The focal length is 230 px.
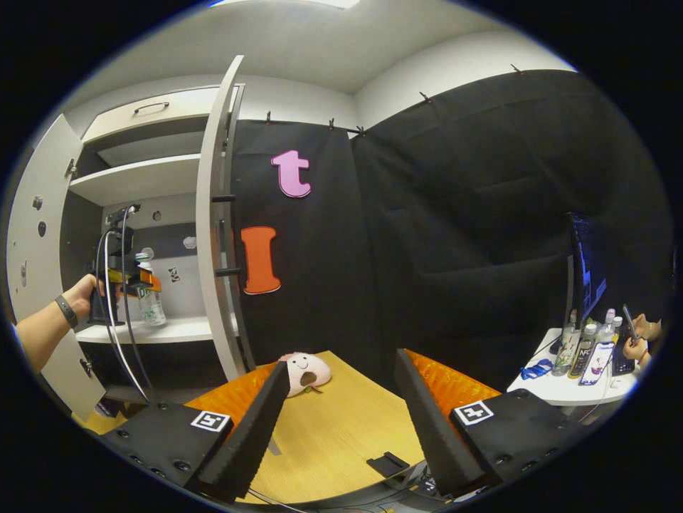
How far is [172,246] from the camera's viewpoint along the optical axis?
2.010 ft

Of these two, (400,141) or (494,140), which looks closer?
(494,140)

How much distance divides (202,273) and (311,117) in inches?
75.84

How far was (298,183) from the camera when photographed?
1022 mm

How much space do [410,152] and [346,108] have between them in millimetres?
1317

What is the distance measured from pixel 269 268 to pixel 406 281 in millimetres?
643

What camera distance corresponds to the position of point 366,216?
1191 millimetres

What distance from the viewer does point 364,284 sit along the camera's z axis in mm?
1142

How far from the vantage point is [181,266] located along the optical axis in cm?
62.6

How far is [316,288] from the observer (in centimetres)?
103.4

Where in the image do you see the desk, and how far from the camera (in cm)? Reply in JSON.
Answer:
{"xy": [333, 434], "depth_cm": 41.5}

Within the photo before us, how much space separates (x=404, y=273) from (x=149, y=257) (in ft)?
3.567

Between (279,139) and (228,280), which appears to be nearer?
(228,280)

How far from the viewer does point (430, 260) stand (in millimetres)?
968

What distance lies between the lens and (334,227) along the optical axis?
3.575 ft

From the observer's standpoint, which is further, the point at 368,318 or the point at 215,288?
the point at 368,318

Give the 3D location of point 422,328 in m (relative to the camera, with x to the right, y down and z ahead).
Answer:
(0.393, 0.389, 0.988)

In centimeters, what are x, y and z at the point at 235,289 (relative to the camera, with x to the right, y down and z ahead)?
(-21.8, 7.6, 42.6)
